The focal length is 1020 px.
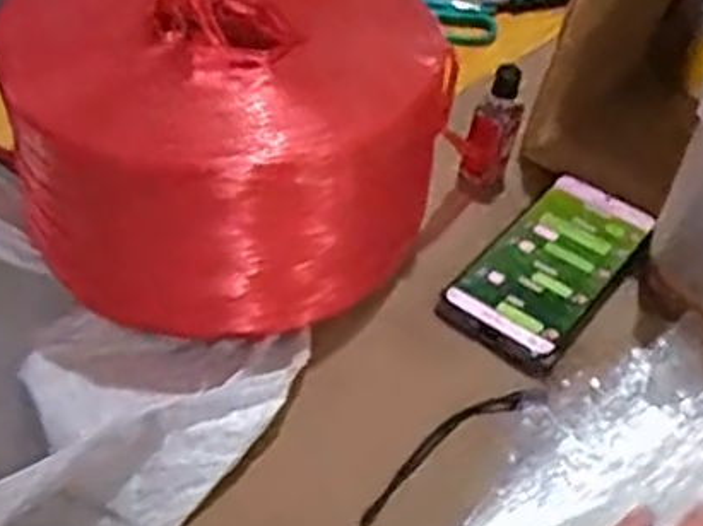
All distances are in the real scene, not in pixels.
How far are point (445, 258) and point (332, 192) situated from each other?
149 millimetres

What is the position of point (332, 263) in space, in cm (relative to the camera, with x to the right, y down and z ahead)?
(-1.1, 0.0, 57.0)

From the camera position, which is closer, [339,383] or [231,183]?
[231,183]

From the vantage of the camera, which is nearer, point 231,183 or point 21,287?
point 231,183

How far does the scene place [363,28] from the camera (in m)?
0.594

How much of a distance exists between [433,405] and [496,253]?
0.125m

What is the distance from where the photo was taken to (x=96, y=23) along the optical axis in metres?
0.590

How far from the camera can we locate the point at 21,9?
0.571m

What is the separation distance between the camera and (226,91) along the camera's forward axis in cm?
55.1

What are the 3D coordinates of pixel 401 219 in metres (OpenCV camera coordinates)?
(0.029, -0.026, 0.596)

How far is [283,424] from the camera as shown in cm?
53.7

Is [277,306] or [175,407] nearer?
[175,407]

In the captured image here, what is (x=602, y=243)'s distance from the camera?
67.7 centimetres

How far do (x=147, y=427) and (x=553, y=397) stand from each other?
23.3 cm

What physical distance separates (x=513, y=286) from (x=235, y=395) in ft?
0.670

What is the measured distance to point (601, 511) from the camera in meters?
0.498

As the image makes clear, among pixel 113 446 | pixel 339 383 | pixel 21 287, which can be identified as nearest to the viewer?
pixel 113 446

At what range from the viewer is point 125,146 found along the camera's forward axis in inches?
21.28

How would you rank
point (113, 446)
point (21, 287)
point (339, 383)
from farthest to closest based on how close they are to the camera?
point (21, 287)
point (339, 383)
point (113, 446)

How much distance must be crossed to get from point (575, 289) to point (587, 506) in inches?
6.96

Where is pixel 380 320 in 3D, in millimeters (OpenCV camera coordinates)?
(17, 34, 610)

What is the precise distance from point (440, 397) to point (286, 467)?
0.103m

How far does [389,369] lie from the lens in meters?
0.586
